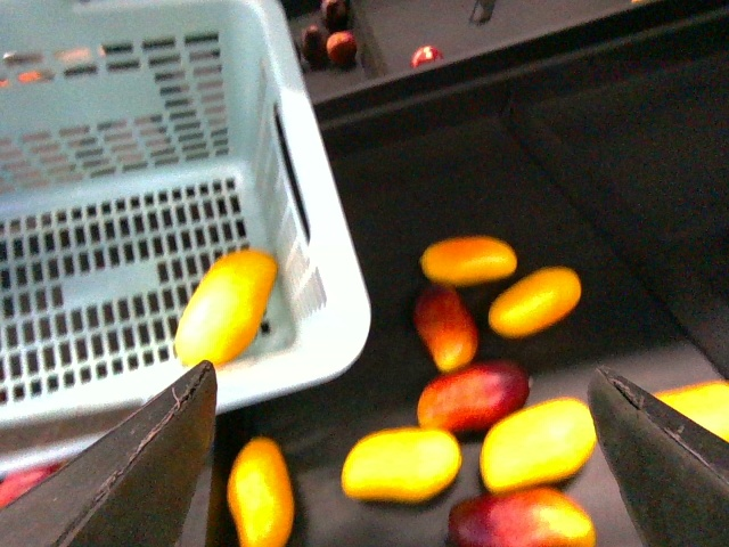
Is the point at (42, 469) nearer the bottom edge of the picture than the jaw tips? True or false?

True.

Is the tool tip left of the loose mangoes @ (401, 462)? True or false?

True.

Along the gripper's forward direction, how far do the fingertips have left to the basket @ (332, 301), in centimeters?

14.4 centimeters.

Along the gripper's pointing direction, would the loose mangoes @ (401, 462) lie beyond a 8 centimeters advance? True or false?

True.

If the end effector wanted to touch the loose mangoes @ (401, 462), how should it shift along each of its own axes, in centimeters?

Right: 2.4 centimeters; down: 27.1 centimeters; forward: 19.0 centimeters.

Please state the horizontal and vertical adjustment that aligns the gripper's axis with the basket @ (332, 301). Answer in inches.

Left: 1.1 inches; down: 2.8 inches.

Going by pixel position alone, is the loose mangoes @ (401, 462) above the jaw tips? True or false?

False.

